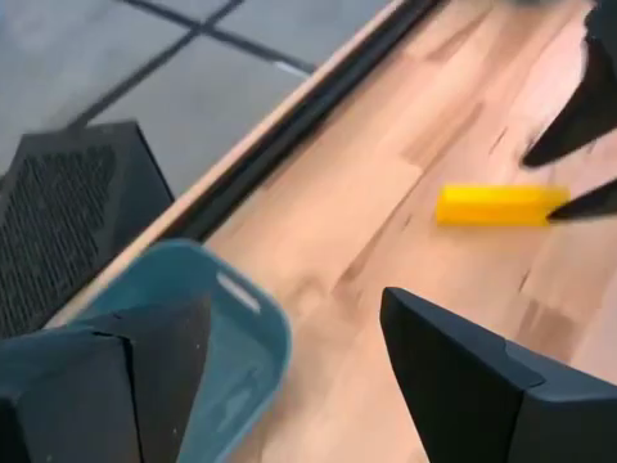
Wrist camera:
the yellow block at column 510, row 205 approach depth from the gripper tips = 0.158 m.
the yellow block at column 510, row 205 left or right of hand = Right.
